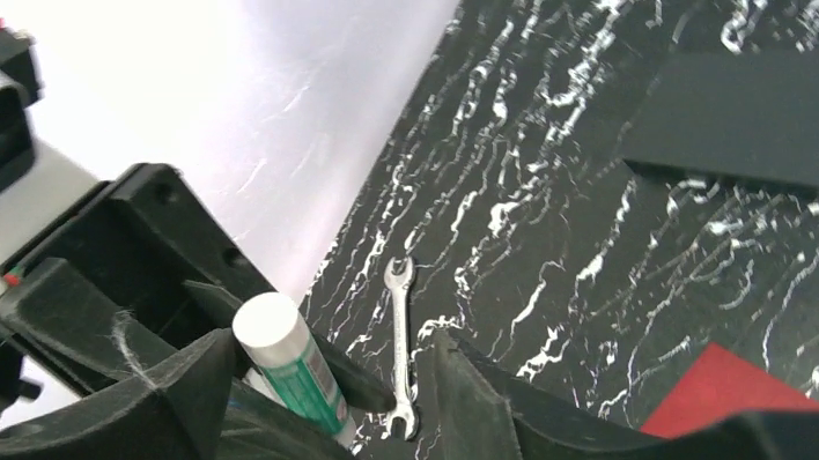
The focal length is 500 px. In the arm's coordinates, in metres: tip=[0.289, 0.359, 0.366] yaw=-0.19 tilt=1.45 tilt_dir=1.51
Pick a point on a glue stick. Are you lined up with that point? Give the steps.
Glue stick: pixel (272, 334)
Spot straight below the gripper: (330, 341)
Error right in the image ~ -0.005 m
Error up in the image ~ -0.002 m
Image right, in the arm's axes = (cos(yaw), sin(yaw)) = (cos(-0.19), sin(-0.19)) = (0.982, -0.189)
Image up, in the arm's axes = (-sin(yaw), cos(yaw)) = (0.189, 0.982)
Move = error right * image right + error up * image up = -0.005 * (0.982, -0.189) + (-0.002) * (0.189, 0.982) = (-0.005, -0.001) m
Target = tip + move = (0.289, 0.359) + (-0.005, -0.001) = (0.284, 0.358) m
Distance to move = sqrt((-0.005)**2 + (-0.001)**2) = 0.005 m
Lined up (within 0.02 m)? 0.005 < 0.02, so yes
